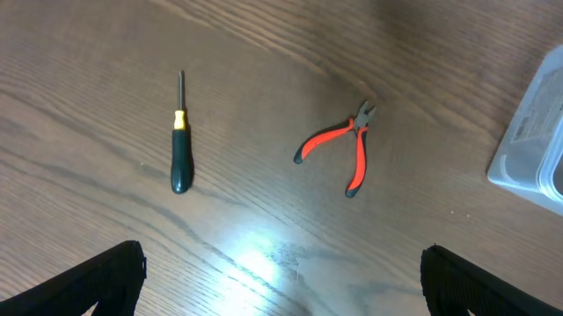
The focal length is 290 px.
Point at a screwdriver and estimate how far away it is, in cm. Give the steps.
Pixel: (182, 158)
Endpoints: (182, 71), (182, 192)
Apparent size = 192 - 71 = 121 px
Real size ≈ 15.1 cm
Depth = focal length × real size / apparent size = 290 × 15.1 / 121 = 36.2 cm
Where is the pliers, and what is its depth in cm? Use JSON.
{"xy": [356, 123], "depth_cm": 32.9}
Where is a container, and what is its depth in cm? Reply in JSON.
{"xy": [526, 166], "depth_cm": 24.8}
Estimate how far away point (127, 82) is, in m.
0.364
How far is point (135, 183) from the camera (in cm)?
35.9
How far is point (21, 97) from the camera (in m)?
0.379
